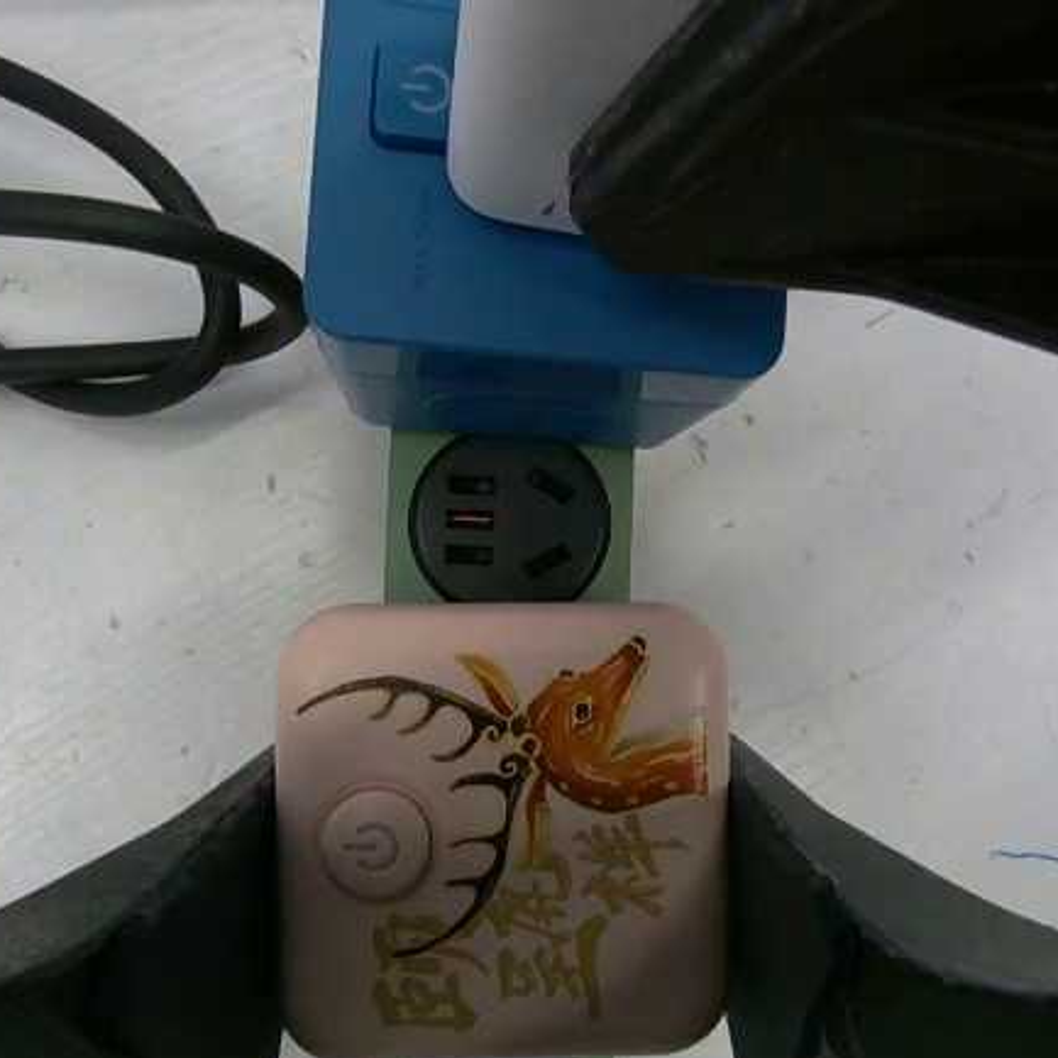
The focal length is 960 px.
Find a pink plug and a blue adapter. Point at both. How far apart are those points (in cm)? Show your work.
Pink plug: at (499, 834), depth ≈ 11.6 cm
Blue adapter: at (507, 331), depth ≈ 11.4 cm
Difference in the image plane ≈ 6.1 cm
Depth difference = 11.6 − 11.4 = 0.2 cm
Straight-line distance = √(difference in the image plane² + depth difference²) = √(6.1² + 0.2²) = 6.1 cm
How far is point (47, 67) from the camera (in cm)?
21.1
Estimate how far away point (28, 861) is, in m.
0.192
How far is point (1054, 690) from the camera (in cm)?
24.7
